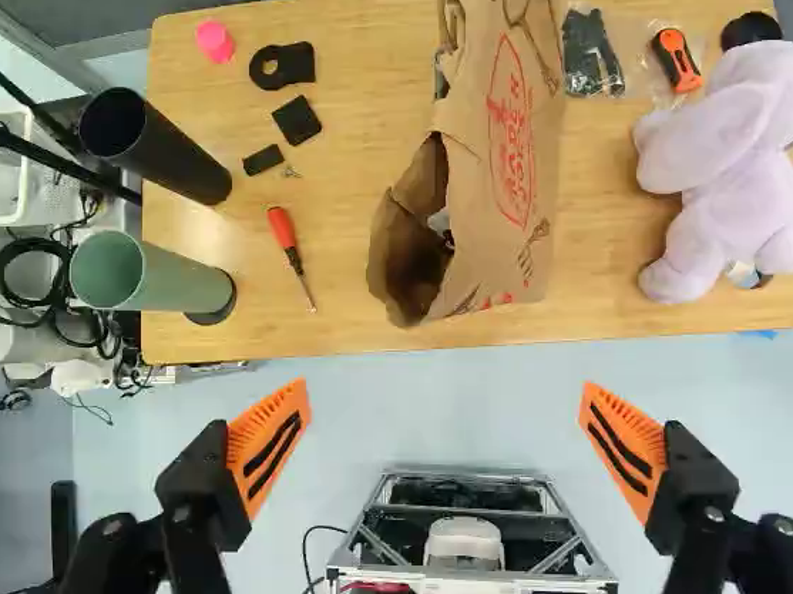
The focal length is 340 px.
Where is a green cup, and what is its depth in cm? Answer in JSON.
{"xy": [120, 274], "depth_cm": 41.1}
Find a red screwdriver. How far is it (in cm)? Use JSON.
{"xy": [281, 224], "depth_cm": 51.4}
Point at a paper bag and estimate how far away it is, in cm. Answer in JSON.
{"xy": [483, 168], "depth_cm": 26.4}
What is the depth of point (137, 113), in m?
0.41
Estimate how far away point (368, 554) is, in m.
0.69
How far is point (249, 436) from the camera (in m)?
0.13
